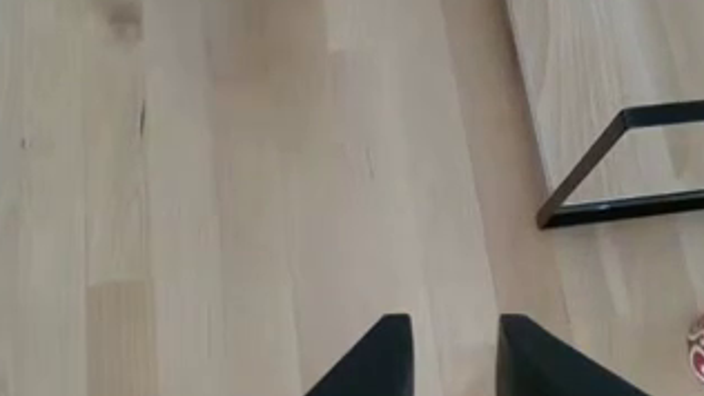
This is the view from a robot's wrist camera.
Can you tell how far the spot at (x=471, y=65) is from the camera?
566 millimetres
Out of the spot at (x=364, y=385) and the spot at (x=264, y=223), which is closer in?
The spot at (x=364, y=385)
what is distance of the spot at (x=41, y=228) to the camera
521 millimetres
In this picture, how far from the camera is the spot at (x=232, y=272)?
510 millimetres
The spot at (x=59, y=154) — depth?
539 millimetres
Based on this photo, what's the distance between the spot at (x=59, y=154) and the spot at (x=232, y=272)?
160 millimetres
